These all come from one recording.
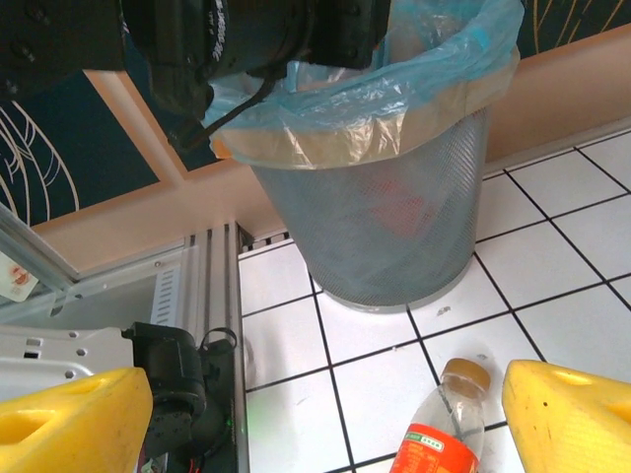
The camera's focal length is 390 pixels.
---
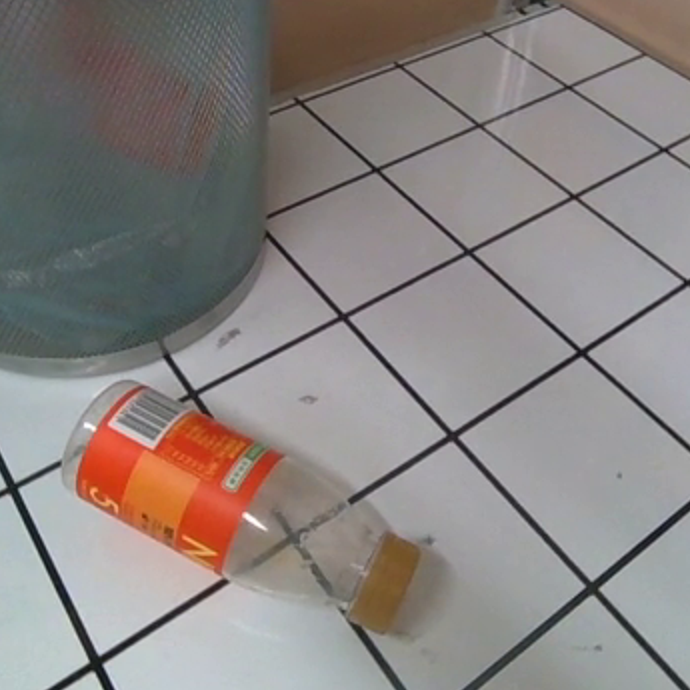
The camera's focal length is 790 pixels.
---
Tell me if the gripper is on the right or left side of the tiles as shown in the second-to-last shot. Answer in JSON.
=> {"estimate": "left"}
